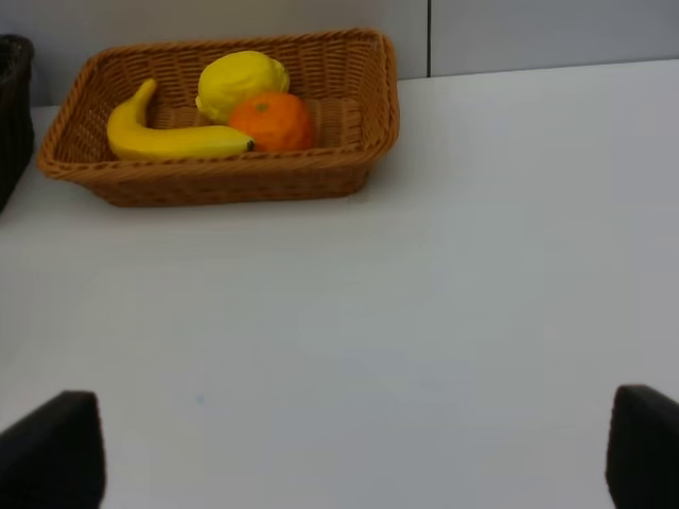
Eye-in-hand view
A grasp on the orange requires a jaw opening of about 0.070 metres.
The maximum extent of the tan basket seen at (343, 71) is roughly 0.296 metres.
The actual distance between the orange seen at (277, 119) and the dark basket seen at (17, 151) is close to 0.264 metres.
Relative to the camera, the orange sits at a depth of 0.531 metres.
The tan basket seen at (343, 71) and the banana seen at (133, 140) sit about 0.215 metres from each other.
